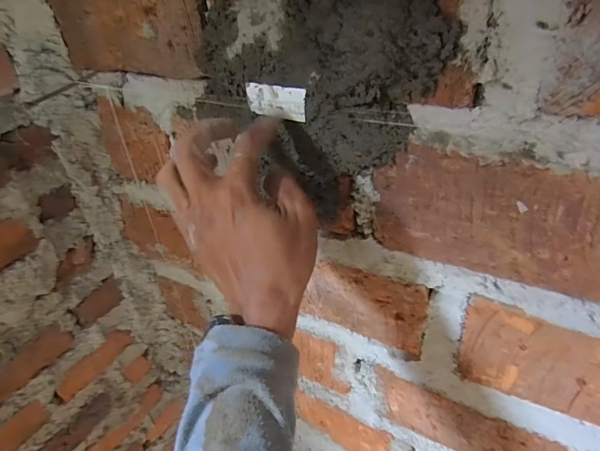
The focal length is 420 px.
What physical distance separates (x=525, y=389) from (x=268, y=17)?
384mm

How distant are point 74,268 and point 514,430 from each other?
562 millimetres

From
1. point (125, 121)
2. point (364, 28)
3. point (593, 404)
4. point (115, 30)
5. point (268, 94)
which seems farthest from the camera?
point (125, 121)

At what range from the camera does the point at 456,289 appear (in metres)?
0.37

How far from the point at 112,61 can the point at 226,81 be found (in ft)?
0.55

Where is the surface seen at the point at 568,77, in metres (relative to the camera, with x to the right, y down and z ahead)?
(0.153, -0.084, 0.244)

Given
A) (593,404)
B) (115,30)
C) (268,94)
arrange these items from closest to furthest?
(268,94), (593,404), (115,30)

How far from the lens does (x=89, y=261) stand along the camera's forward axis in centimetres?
59.1

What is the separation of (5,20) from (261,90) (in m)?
0.31

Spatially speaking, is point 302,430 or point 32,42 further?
point 302,430

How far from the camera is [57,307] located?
565 millimetres

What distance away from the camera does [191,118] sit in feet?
1.40

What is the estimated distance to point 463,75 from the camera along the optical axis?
27.1 cm

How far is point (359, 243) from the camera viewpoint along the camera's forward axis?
39.9 cm

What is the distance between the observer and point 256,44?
12.29 inches

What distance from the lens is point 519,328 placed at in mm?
356

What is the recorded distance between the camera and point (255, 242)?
0.902ft

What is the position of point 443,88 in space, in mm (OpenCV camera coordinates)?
(95, -91, 282)

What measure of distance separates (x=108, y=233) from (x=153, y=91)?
24.5 cm

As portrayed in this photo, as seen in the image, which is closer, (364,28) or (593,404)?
(364,28)

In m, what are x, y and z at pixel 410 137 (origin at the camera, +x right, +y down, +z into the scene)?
(0.083, -0.066, 0.319)

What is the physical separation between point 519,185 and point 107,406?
0.69 m
